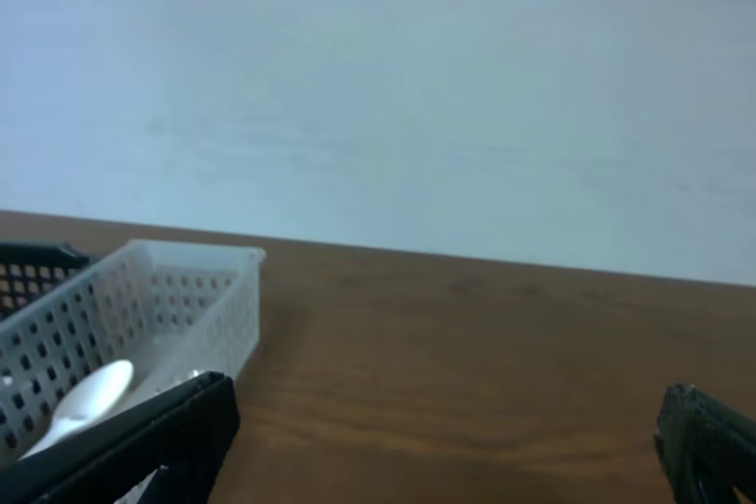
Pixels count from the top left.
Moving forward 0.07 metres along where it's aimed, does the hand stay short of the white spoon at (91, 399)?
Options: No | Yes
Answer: Yes
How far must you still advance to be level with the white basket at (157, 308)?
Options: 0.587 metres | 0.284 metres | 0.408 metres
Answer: 0.284 metres
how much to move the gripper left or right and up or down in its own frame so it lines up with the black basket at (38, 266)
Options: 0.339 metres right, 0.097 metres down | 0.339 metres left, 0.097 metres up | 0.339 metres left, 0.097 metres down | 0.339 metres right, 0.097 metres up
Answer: 0.339 metres left, 0.097 metres down
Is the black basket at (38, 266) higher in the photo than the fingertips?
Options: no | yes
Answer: yes
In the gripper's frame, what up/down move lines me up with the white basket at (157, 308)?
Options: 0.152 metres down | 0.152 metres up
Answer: 0.152 metres down
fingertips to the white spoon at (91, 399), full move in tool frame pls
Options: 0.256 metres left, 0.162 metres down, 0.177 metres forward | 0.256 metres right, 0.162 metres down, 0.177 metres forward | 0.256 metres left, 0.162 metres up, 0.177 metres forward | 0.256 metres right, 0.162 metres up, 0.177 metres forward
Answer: 0.256 metres left, 0.162 metres down, 0.177 metres forward
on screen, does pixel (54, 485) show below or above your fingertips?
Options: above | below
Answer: below
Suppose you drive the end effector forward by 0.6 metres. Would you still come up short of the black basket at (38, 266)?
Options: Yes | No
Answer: No
